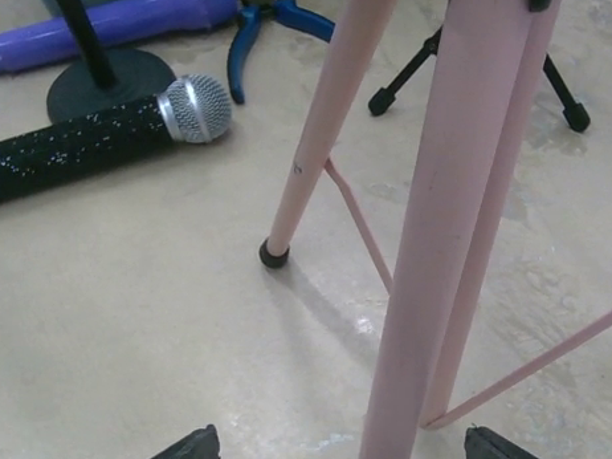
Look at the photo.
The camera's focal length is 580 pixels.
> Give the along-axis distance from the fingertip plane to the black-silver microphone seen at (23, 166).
29.1 centimetres or so.
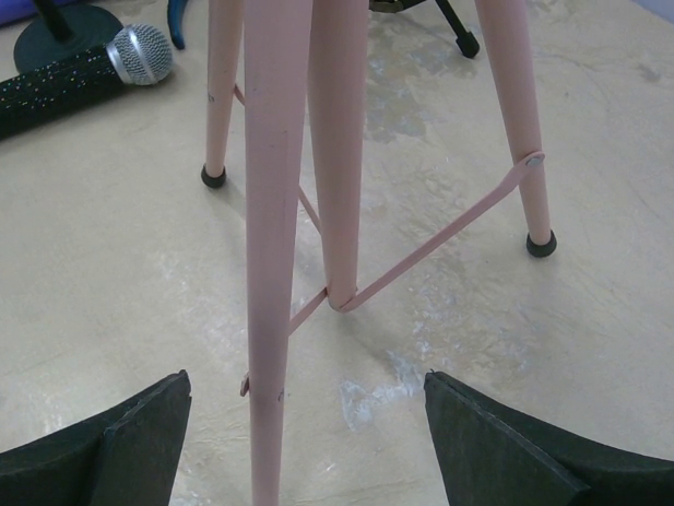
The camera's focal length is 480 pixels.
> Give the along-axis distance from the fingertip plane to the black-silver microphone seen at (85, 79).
33.1 centimetres or so.
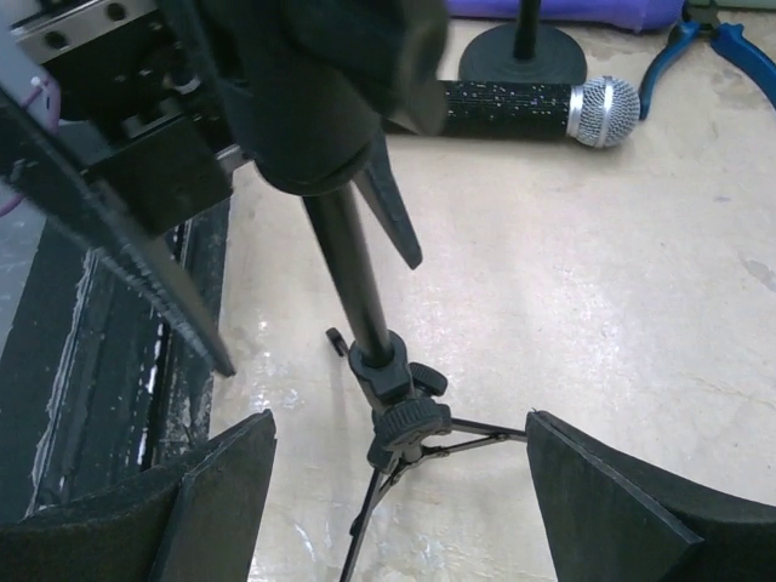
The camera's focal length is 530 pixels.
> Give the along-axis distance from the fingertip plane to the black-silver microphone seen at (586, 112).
28.6 centimetres or so.
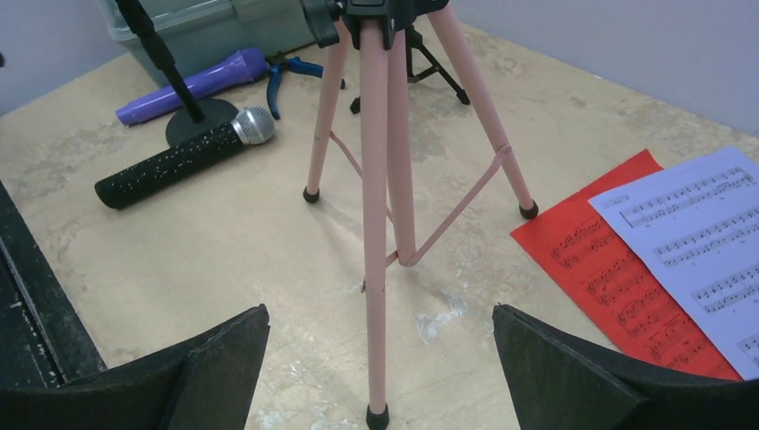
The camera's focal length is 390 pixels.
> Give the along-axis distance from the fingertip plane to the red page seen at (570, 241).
20.7 centimetres or so.
